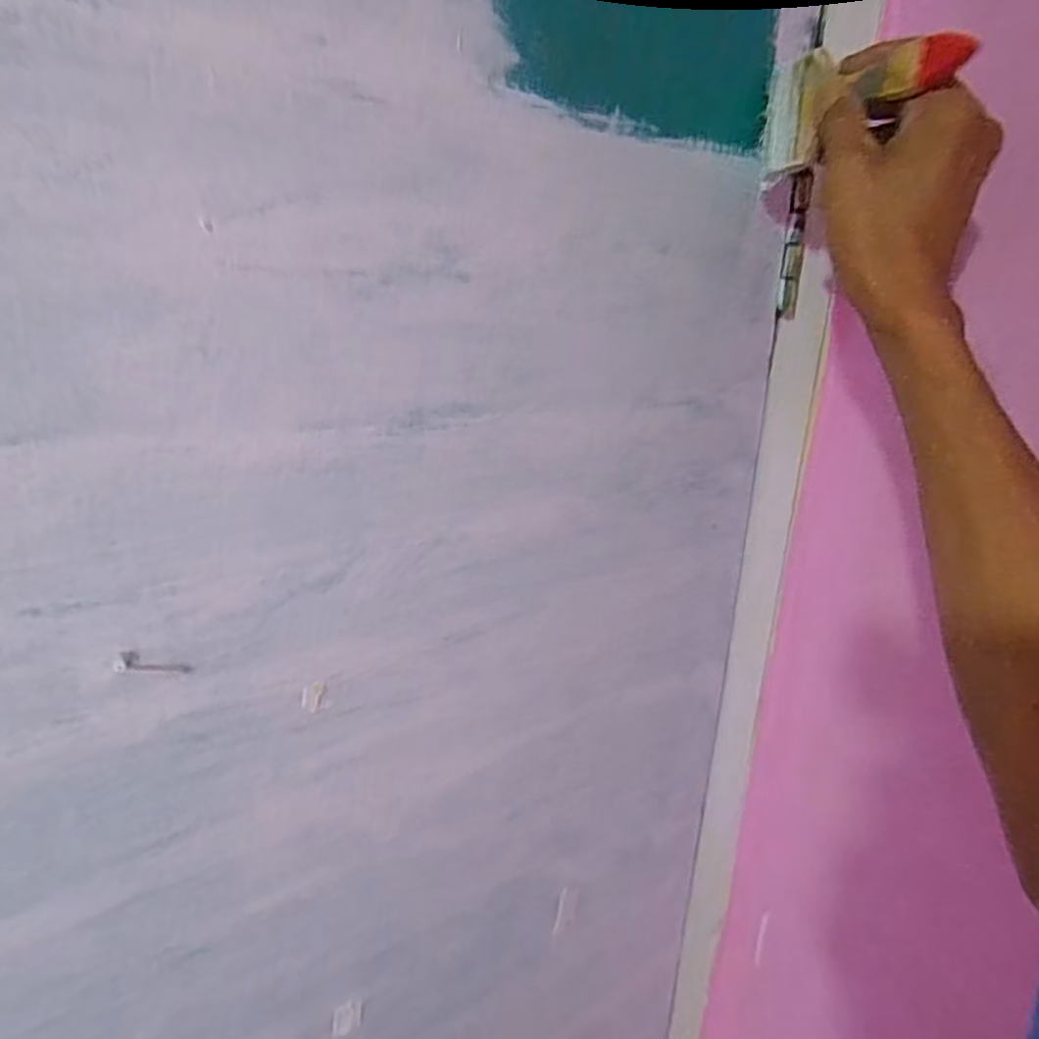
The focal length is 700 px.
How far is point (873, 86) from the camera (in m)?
0.365
